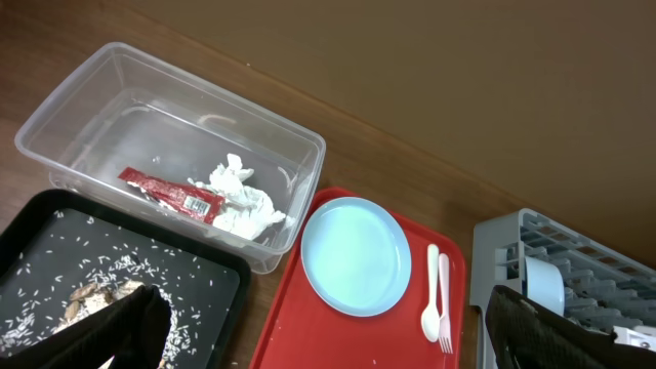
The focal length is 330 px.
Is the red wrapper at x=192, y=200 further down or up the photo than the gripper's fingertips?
up

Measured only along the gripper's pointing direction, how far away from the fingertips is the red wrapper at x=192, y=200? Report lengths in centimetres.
approximately 31.8 cm

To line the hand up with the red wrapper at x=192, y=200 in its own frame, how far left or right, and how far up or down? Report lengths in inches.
7.2 in left and 5.6 in down

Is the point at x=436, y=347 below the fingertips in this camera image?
yes

